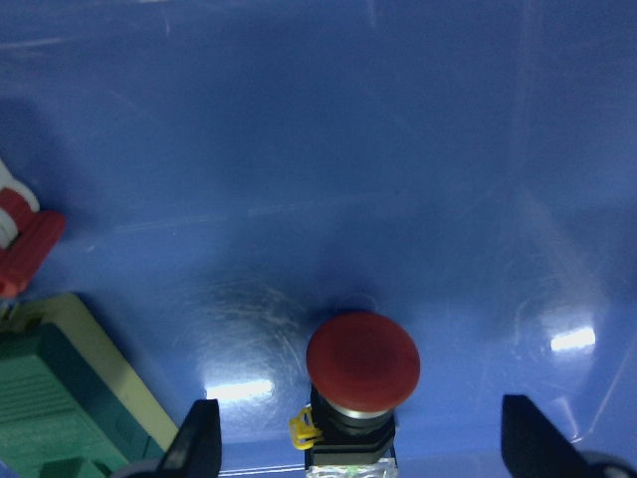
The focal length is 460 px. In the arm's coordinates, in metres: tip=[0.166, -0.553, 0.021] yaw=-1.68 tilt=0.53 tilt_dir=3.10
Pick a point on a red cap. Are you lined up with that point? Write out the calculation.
Red cap: at (363, 360)
Going straight down, the gripper lands at: (356, 406)
Error right in the picture ≈ 0.001 m
Error up in the picture ≈ 0.025 m
Picture right, in the arm's axes = (cos(yaw), sin(yaw)) = (cos(-1.68), sin(-1.68)) = (-0.109, -0.994)
Picture up, in the arm's axes = (-sin(yaw), cos(yaw)) = (0.994, -0.109)
Move = error right × picture right + error up × picture up = 0.001 × (-0.109, -0.994) + 0.025 × (0.994, -0.109) = (0.025, -0.004) m
Goal = tip + move = (0.166, -0.553) + (0.025, -0.004) = (0.191, -0.557) m
Distance to move = √(0.025² + (-0.004)²) = 0.025 m
Lined up (within 0.02 m)? 0.025 ≥ 0.02, so no
